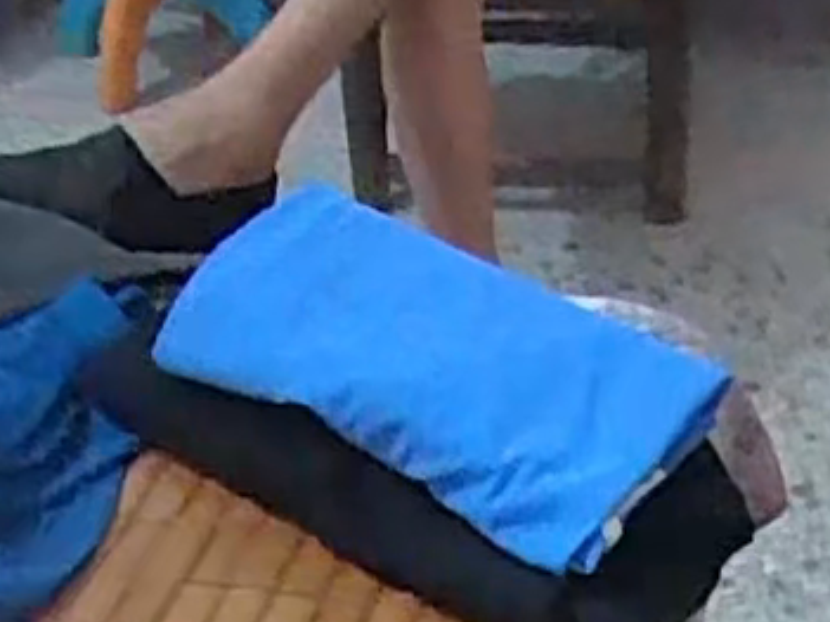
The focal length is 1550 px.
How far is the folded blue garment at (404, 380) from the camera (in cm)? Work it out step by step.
Edge pixels: (206, 256), (659, 479)
True size ≈ 22.9 cm
Apparent size = √((659 − 206)² + (479 − 256)²) = 505 px
Depth = focal length × true size / apparent size = 1550 × 22.9 / 505 = 70.3 cm
